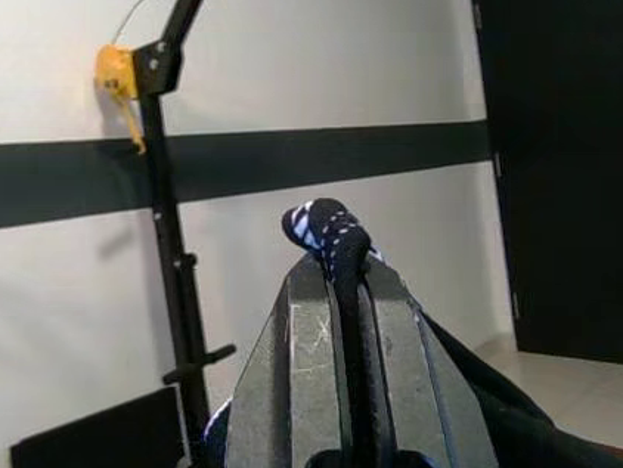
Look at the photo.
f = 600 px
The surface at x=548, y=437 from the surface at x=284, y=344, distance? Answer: 5.1 cm
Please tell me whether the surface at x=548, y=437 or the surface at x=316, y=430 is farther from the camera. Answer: the surface at x=548, y=437
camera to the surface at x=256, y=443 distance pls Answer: 7.0 cm
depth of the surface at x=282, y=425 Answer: 7.2 cm
